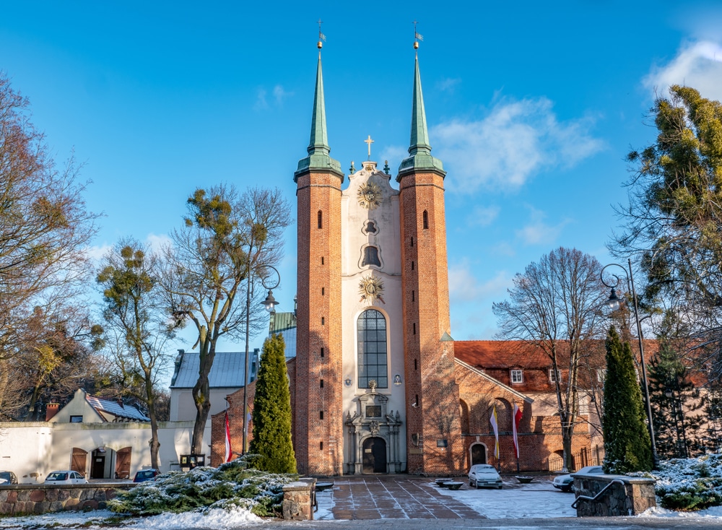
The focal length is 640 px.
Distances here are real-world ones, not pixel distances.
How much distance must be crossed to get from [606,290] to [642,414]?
57.0ft

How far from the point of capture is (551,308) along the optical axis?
3606cm

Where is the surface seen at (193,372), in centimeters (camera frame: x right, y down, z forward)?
(-1295, 827, 4931)

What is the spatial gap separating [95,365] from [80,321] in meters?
15.1

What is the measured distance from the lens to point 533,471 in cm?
3675

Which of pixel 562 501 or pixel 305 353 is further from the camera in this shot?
pixel 305 353

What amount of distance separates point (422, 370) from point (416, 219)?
8.60 metres

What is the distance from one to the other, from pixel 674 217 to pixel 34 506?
20.0 meters

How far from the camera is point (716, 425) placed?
3975 cm

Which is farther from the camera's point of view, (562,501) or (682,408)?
(682,408)

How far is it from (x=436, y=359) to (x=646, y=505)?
20.1m

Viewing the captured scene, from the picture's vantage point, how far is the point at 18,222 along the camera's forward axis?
1591cm

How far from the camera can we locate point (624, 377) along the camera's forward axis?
19750mm

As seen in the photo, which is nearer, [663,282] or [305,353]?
[663,282]

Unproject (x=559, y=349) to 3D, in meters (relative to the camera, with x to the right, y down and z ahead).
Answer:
(13.11, 5.54, 42.12)

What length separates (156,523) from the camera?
1445cm

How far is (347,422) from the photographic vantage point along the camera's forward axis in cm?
3509

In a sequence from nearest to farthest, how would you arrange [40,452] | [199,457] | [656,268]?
[656,268]
[199,457]
[40,452]

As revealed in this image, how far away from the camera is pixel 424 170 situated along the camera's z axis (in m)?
37.4

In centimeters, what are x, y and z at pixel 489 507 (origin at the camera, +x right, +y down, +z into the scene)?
(382, 724, 1905)

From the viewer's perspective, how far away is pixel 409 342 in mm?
35625

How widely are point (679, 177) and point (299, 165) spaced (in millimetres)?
22328

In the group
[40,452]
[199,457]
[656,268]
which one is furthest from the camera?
[40,452]
